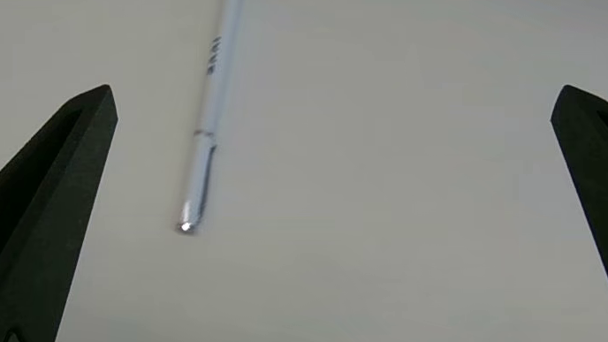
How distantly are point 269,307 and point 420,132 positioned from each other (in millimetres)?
134

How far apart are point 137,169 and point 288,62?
0.111 meters

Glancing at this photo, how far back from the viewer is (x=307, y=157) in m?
0.334

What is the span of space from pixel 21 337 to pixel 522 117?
1.064 ft

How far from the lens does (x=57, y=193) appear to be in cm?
9.4

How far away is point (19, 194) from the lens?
0.306 feet

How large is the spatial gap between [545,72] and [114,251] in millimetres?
280

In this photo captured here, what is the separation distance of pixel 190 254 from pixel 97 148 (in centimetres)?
20.6

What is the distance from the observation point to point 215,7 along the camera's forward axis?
13.94 inches

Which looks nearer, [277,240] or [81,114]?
[81,114]

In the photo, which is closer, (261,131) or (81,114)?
(81,114)

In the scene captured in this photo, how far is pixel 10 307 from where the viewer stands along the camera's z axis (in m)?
0.079

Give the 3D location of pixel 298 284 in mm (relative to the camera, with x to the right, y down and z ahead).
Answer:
(-4, 61, 316)

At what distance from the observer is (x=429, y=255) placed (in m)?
0.325

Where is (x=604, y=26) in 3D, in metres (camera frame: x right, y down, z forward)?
(0.195, -0.094, 0.372)

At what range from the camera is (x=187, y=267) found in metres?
0.314

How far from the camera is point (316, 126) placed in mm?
340

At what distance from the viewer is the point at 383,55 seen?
35.5cm

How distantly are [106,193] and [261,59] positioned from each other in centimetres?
12.1

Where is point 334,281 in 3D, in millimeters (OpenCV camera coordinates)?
(16, 59, 317)
